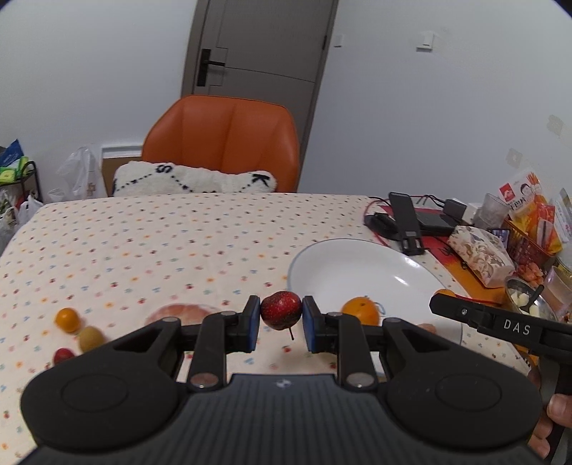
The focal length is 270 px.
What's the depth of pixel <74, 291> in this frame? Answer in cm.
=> 22.1 centimetres
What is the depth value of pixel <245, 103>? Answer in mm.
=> 746 millimetres
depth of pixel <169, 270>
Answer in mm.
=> 284 millimetres
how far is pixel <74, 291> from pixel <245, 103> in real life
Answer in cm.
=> 71.8 centimetres
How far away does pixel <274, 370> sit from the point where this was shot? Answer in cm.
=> 20.9 centimetres
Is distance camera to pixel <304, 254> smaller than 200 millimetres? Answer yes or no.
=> no
